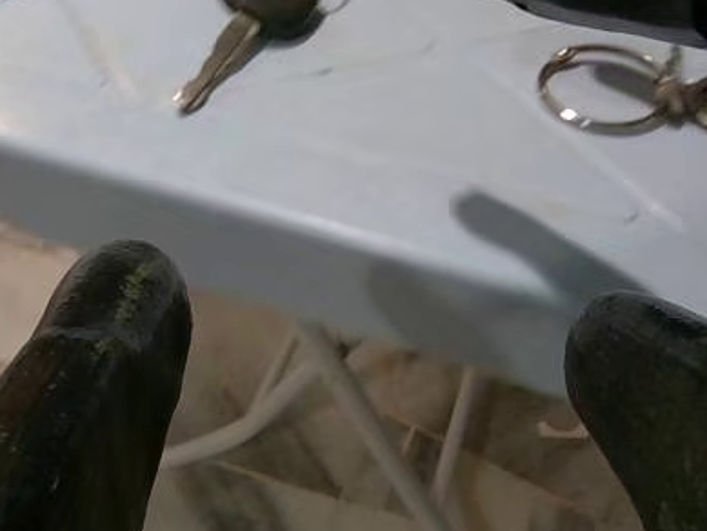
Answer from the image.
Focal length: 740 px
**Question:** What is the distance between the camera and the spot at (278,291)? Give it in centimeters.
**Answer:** Around 21.7 cm.

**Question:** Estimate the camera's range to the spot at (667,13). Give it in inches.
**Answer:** Around 4.8 in.

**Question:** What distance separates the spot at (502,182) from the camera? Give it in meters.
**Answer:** Around 0.213 m.

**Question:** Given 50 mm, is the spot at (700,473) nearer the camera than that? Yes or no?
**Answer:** No.

